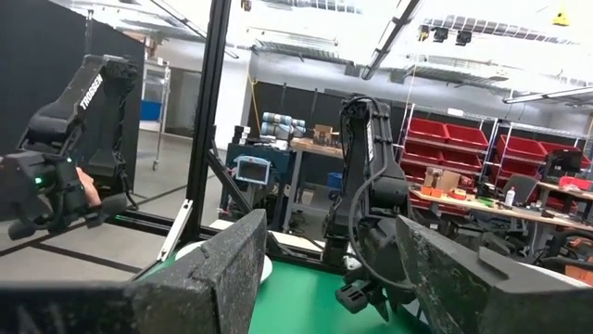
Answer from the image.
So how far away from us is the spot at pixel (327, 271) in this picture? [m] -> 0.696 meters.
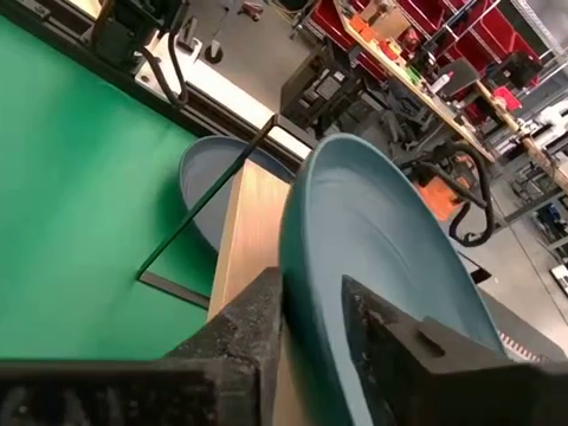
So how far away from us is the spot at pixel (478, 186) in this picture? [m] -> 2.968 meters.
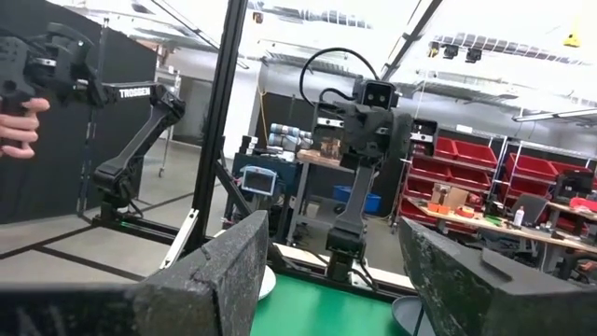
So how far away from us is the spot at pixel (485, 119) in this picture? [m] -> 4.641 meters.
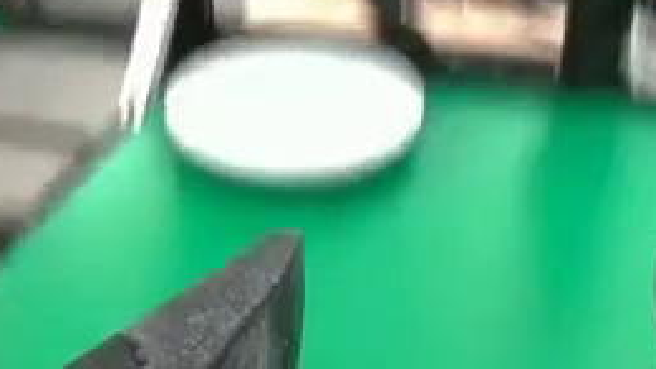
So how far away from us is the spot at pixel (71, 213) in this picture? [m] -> 0.544 meters.
